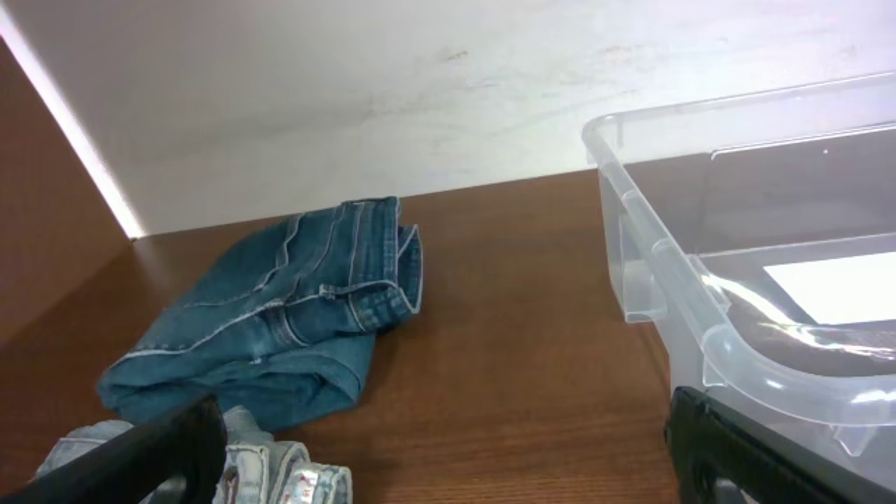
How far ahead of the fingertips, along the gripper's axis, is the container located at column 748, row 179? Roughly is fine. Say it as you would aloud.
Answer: two hundred seventy-two millimetres
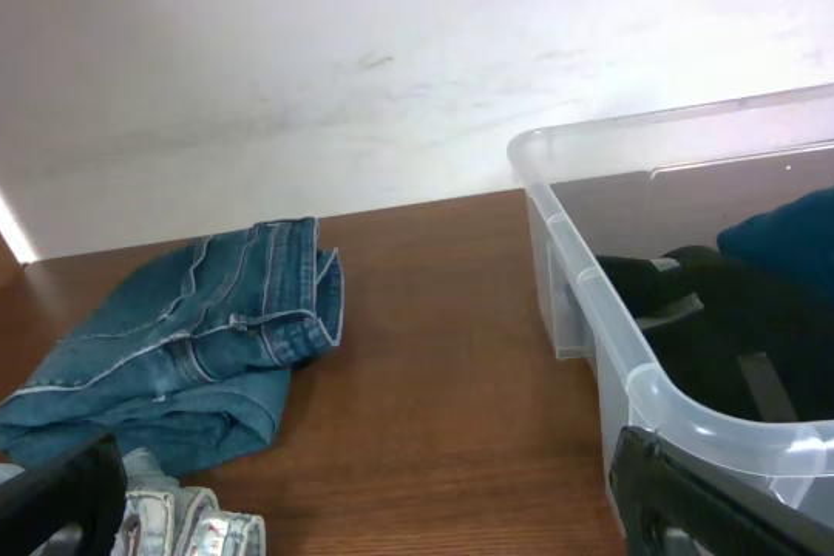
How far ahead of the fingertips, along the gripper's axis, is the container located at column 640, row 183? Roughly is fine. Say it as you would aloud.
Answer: two hundred seventy-three millimetres
